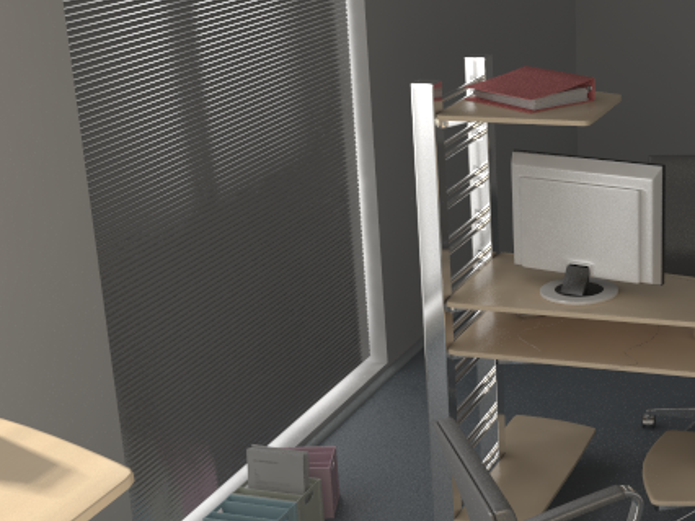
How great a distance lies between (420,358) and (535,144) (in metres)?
2.10

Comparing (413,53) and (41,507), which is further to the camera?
(413,53)

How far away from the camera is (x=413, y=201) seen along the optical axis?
651cm

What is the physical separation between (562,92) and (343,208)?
1812 mm

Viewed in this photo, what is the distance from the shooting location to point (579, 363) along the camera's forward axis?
4342mm

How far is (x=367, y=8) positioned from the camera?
19.5 feet

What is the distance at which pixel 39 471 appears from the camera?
2073 millimetres

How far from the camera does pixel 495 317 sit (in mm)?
4783

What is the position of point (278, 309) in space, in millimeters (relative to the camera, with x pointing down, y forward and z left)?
(186, 5518, 257)

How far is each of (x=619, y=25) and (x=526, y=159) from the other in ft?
14.4

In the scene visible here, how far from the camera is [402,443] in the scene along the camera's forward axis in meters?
5.64

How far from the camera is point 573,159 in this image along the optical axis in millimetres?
4423

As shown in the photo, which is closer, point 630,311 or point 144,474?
point 630,311

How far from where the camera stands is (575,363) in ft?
14.3

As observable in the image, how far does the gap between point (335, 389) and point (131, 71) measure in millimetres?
2001

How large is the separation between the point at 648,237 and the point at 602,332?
0.42 meters

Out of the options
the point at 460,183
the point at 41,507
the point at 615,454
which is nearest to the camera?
the point at 41,507

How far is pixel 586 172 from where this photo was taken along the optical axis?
437 centimetres

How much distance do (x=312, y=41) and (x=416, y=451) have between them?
1621 millimetres

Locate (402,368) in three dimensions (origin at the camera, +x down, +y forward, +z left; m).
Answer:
(0.48, 6.42, -0.24)

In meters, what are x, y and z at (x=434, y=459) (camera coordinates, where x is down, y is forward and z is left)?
(0.64, 4.67, -0.28)

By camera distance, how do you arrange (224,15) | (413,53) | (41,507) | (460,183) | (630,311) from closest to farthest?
(41,507)
(630,311)
(460,183)
(224,15)
(413,53)

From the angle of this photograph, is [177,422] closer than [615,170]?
No
